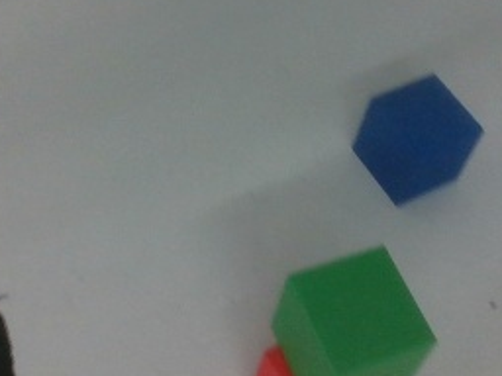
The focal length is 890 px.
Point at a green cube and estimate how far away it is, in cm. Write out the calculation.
Position in the image: (355, 337)
Edge pixels: (287, 358), (414, 301)
Span in pixels = √((414 − 287)² + (358 − 301)²) = 139 px
Physical span ≈ 6.5 cm
Distance from the camera = focal length × physical span / span in pixels = 890 × 6.5 / 139 = 41.6 cm
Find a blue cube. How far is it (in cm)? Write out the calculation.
Position in the image: (420, 132)
Edge pixels: (371, 170), (459, 104)
Span in pixels = √((459 − 371)² + (170 − 104)²) = 110 px
Physical span ≈ 7.1 cm
Distance from the camera = focal length × physical span / span in pixels = 890 × 7.1 / 110 = 57.4 cm
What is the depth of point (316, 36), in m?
0.665
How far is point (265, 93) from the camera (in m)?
0.624
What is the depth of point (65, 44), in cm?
63.5
